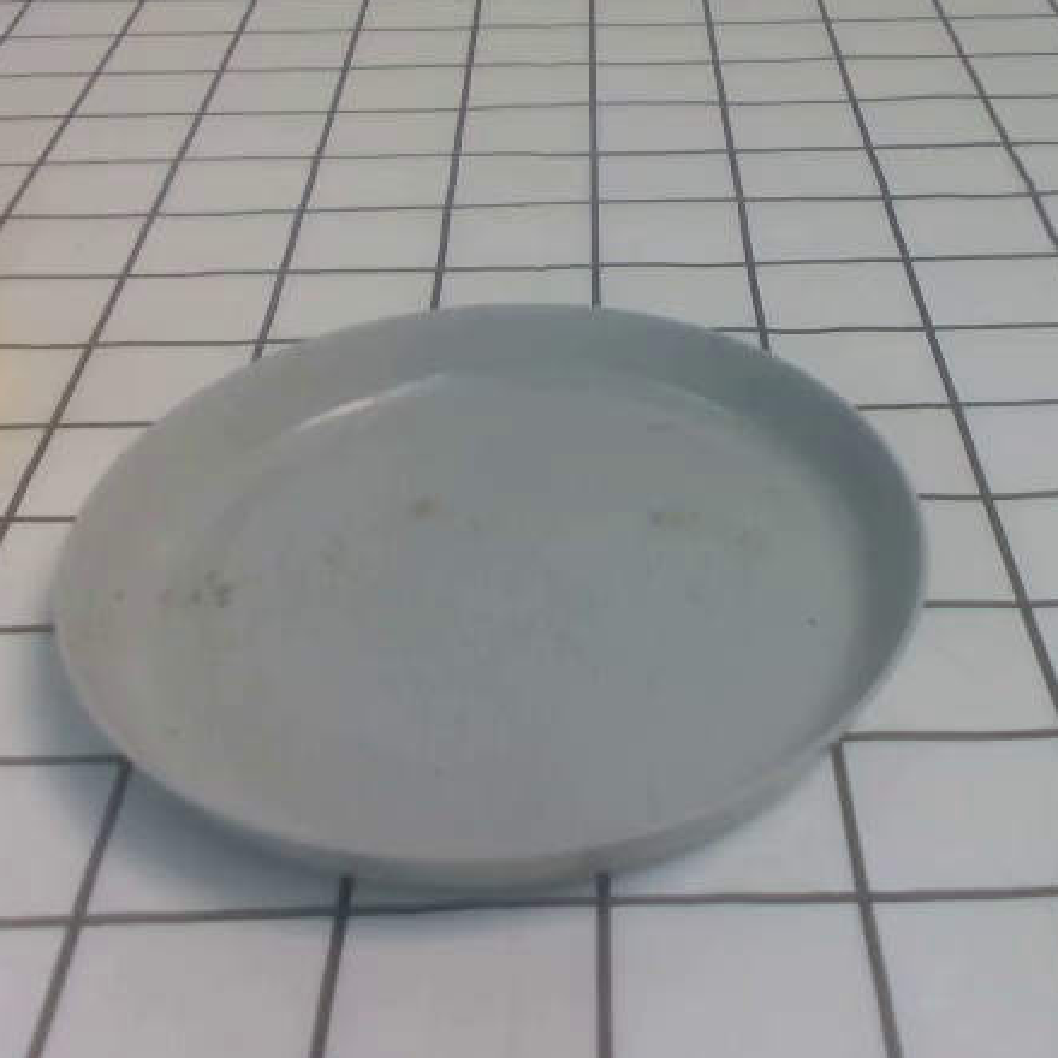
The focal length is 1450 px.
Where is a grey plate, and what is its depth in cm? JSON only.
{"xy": [489, 597], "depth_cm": 33.9}
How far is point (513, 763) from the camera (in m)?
0.301
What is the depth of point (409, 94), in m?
0.557
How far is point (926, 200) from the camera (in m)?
0.492
